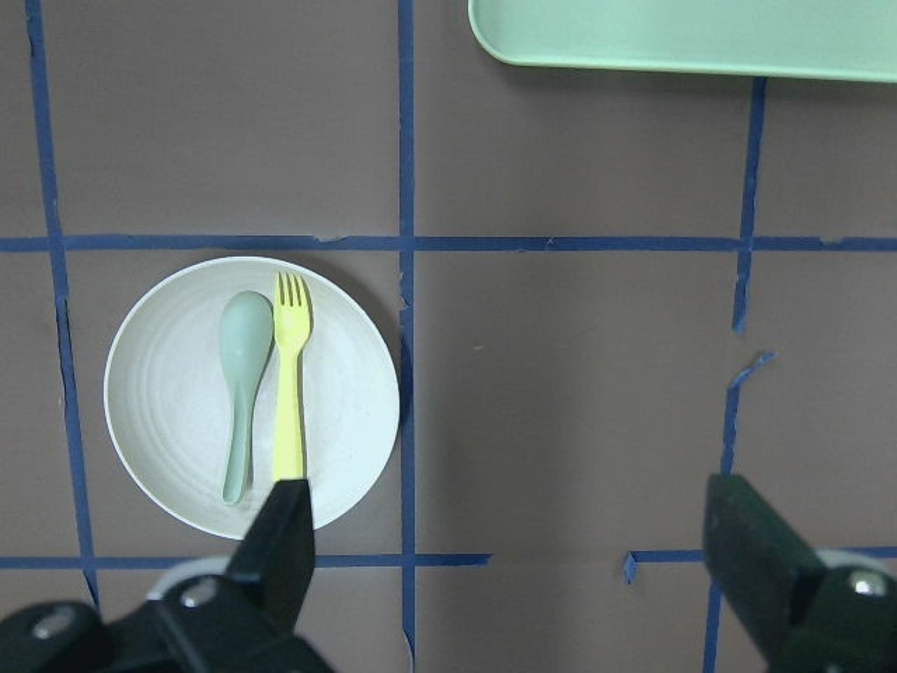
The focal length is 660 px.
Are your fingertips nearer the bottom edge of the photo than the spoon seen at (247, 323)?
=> yes
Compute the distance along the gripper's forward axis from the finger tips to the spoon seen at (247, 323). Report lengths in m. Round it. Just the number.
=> 0.28
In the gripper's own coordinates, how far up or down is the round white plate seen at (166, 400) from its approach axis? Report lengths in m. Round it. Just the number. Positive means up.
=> -0.07
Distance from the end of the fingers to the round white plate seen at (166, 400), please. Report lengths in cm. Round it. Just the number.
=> 37
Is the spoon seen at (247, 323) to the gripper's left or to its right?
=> left
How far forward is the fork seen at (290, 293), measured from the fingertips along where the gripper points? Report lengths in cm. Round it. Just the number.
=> 29
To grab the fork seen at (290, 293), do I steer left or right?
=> left
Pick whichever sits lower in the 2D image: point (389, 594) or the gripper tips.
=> point (389, 594)
